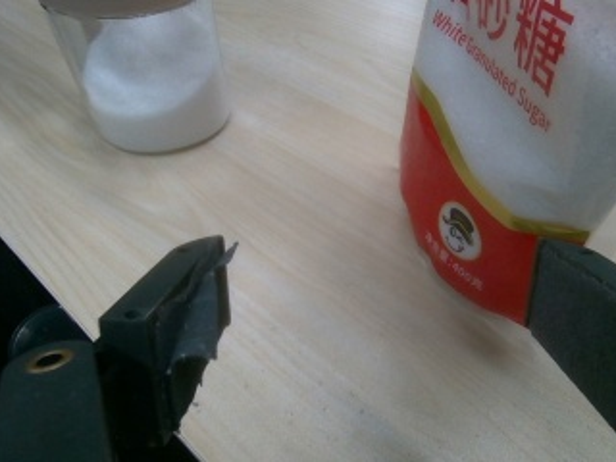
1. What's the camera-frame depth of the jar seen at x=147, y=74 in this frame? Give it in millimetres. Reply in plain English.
The jar seen at x=147, y=74 appears at a camera distance of 213 mm.
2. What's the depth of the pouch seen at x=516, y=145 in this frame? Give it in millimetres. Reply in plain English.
The pouch seen at x=516, y=145 appears at a camera distance of 116 mm.
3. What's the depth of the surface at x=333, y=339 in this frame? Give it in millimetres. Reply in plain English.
The surface at x=333, y=339 appears at a camera distance of 162 mm.
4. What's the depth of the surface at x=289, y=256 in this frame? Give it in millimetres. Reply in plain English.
The surface at x=289, y=256 appears at a camera distance of 191 mm.
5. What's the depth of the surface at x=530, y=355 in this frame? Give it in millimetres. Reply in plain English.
The surface at x=530, y=355 appears at a camera distance of 153 mm.
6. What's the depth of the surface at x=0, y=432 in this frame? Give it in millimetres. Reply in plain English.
The surface at x=0, y=432 appears at a camera distance of 46 mm.
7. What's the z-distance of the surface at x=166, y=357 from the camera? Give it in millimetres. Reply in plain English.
The surface at x=166, y=357 has a depth from the camera of 64 mm.
